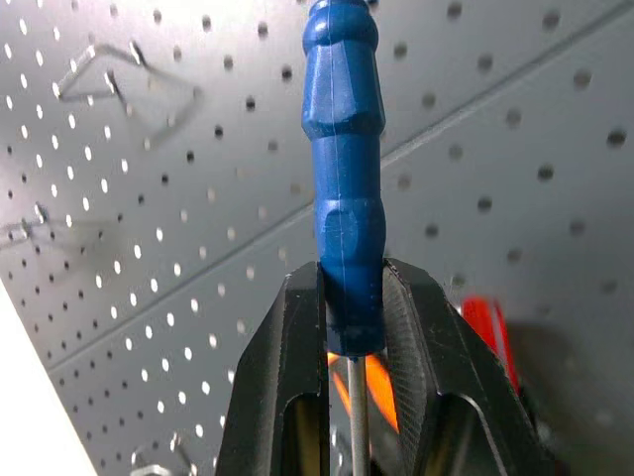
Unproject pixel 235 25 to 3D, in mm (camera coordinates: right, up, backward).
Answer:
(-44, 118, -213)

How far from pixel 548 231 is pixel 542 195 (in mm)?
16

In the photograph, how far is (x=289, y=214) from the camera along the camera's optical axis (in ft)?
0.73

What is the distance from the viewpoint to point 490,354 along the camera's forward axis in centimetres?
6.6

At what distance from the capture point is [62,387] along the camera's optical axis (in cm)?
35.3

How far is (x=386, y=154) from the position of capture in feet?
0.64

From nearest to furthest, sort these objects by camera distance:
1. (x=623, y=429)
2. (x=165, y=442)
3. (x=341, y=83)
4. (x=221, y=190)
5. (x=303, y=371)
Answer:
(x=303, y=371), (x=341, y=83), (x=623, y=429), (x=221, y=190), (x=165, y=442)

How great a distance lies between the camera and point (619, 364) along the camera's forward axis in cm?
16.9

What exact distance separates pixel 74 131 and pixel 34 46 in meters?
0.07

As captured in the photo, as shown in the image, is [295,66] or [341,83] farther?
[295,66]

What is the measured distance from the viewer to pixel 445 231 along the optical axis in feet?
0.62

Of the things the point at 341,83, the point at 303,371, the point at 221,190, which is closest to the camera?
the point at 303,371

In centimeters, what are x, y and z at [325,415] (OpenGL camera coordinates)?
(0.2, -2.8, -6.2)

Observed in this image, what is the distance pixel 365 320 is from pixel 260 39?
0.577 ft

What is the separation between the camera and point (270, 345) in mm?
69

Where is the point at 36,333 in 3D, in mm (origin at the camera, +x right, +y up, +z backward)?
(-257, -86, -359)

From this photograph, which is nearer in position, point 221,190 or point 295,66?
point 295,66

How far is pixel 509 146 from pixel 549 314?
7.8 centimetres

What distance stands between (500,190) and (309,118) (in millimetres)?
118

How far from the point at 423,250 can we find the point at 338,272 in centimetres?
11.1

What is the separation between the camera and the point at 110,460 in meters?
0.34

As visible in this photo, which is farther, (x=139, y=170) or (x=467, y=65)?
(x=139, y=170)

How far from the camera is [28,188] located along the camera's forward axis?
32.0 centimetres
